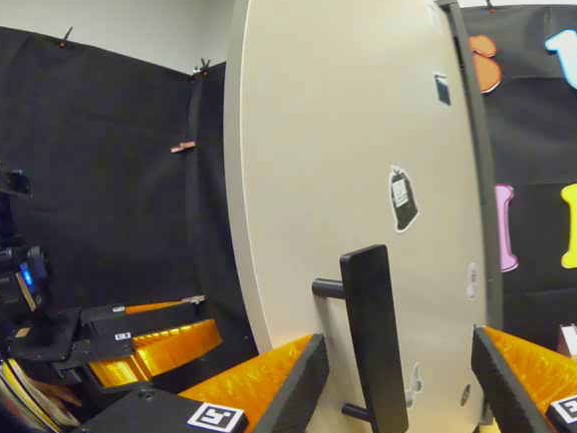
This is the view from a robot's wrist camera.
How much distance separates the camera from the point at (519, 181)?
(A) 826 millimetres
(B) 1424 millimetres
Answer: (A)
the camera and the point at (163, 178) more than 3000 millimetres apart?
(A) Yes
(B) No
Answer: (B)
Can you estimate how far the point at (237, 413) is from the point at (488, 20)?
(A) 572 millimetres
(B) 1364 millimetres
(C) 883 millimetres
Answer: (B)
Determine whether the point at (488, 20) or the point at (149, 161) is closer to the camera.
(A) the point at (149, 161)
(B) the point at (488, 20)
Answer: (B)
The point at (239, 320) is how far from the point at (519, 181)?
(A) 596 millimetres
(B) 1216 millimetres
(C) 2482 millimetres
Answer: (B)
